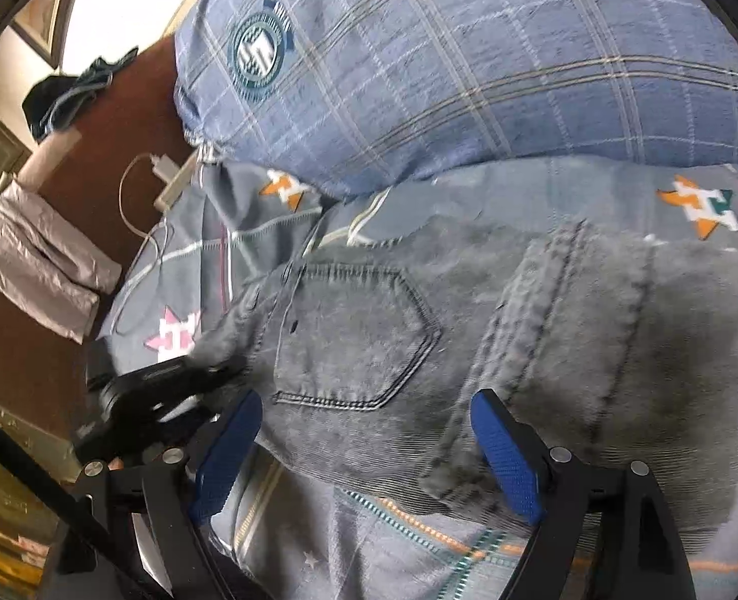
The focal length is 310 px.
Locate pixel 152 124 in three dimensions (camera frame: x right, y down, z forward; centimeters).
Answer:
(-46.8, -38.6, 47.3)

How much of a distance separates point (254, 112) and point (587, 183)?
458 millimetres

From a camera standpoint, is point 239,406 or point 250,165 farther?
point 250,165

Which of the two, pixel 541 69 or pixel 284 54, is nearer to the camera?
pixel 541 69

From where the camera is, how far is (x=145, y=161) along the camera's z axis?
479 mm

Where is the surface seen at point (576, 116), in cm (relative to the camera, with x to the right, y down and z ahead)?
(20.8, -18.4, 21.9)

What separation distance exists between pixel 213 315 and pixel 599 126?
0.508 meters

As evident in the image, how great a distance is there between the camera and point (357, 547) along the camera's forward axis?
153 mm

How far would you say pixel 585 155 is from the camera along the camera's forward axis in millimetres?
240

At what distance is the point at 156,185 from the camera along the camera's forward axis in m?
0.505

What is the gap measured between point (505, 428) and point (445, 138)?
325 mm

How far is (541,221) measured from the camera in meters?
0.230

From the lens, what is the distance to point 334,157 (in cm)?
40.1

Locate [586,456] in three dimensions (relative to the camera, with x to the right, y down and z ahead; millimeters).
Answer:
(90, 64, 93)

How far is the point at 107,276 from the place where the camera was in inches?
17.22

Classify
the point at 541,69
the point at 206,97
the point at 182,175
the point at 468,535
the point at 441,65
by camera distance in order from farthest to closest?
the point at 182,175 → the point at 206,97 → the point at 441,65 → the point at 541,69 → the point at 468,535

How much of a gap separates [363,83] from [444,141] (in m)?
0.119

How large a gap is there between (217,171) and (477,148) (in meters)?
0.422

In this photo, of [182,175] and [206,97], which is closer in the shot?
[206,97]

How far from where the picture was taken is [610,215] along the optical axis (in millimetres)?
191

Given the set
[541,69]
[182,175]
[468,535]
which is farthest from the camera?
[182,175]

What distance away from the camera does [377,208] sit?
38.9 cm

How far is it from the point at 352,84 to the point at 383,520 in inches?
16.79
